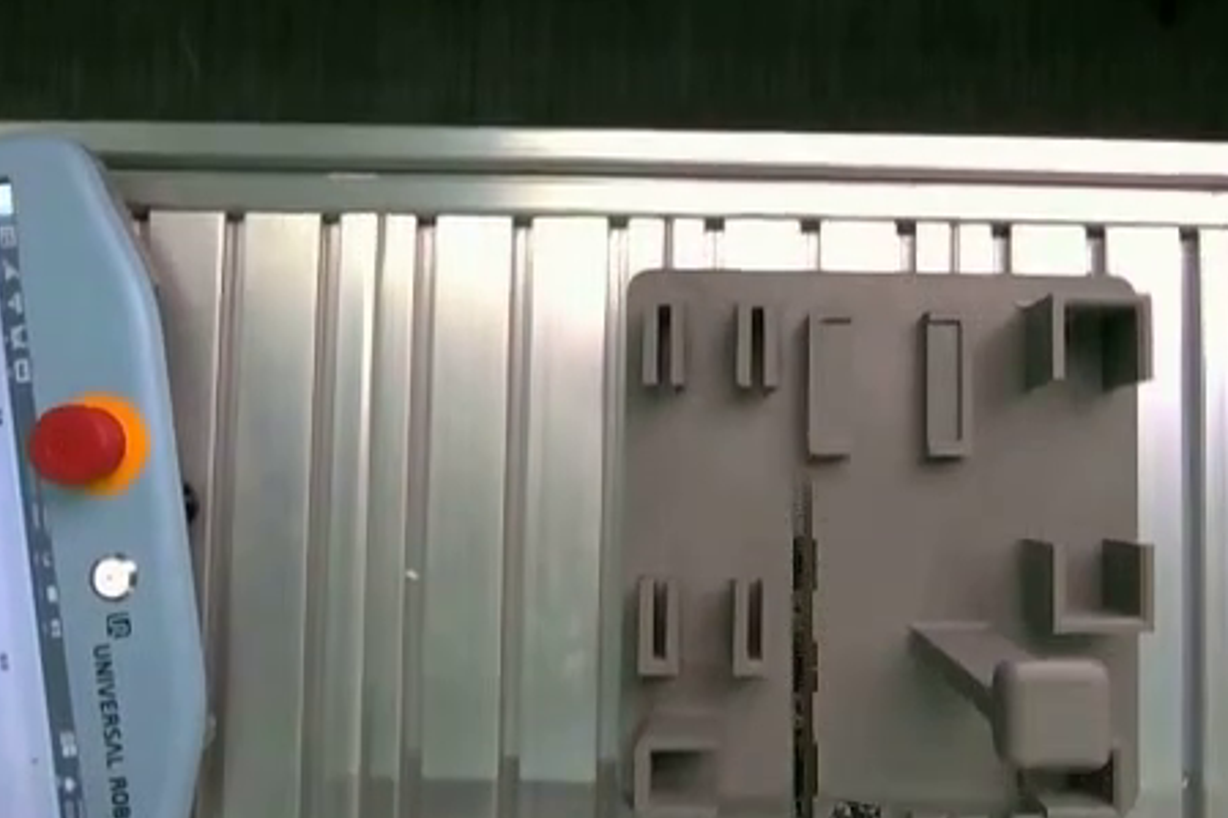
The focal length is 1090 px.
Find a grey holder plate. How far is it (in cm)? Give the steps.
Pixel: (955, 409)
Opposite edges: (887, 801), (890, 276)
Span in pixels = sqrt((890 - 887)^2 + (801 - 276)^2) = 525 px
Actual span: about 21.1 cm
Depth = focal length * actual span / span in pixels = 1090 * 21.1 / 525 = 43.8 cm
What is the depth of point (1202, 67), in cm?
128.5
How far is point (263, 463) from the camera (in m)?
0.44
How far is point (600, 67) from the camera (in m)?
1.26
